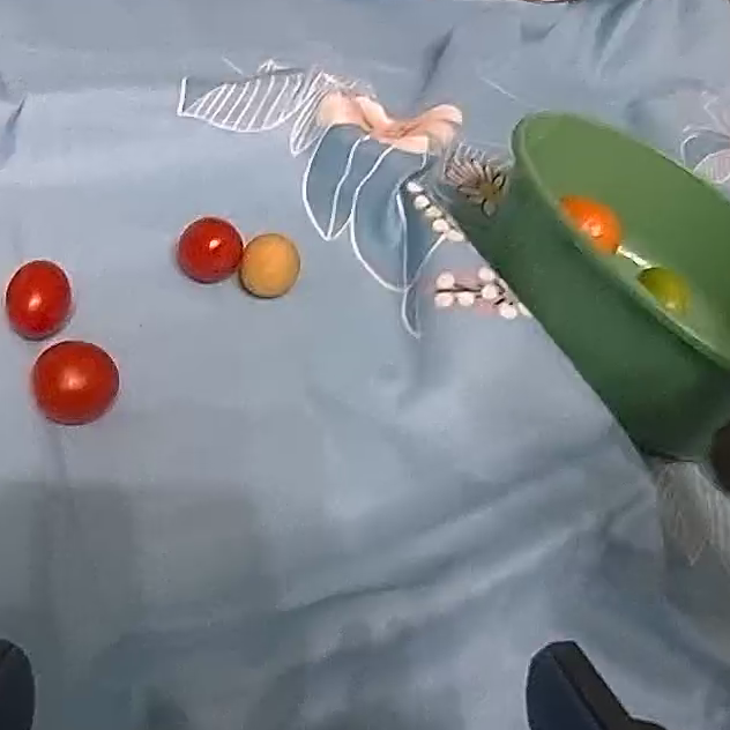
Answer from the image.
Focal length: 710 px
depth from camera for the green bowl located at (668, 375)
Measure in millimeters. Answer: 250
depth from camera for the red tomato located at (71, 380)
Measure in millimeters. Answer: 219
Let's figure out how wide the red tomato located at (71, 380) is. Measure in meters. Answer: 0.029
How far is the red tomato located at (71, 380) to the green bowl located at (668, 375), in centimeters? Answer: 22.2
